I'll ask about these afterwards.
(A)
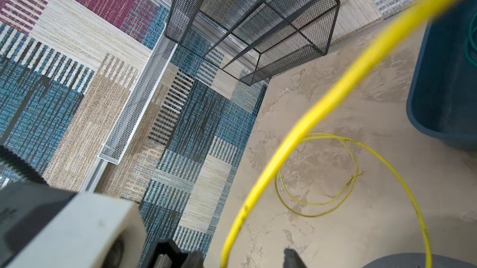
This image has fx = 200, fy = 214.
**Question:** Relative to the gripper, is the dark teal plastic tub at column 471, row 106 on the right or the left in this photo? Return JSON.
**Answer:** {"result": "right"}

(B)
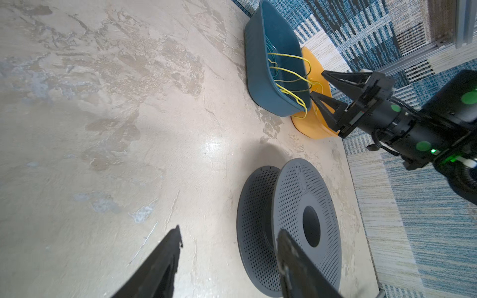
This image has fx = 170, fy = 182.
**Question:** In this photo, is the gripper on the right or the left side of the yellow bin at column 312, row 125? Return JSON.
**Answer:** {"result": "left"}

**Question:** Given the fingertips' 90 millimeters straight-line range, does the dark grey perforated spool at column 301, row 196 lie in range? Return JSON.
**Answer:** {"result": false}

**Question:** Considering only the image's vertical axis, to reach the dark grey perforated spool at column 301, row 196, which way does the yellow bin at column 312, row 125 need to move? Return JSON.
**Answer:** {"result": "down"}

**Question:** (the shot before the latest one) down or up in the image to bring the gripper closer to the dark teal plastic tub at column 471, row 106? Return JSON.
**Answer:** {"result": "up"}

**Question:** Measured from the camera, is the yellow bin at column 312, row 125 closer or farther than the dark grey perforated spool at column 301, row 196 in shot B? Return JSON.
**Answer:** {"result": "farther"}

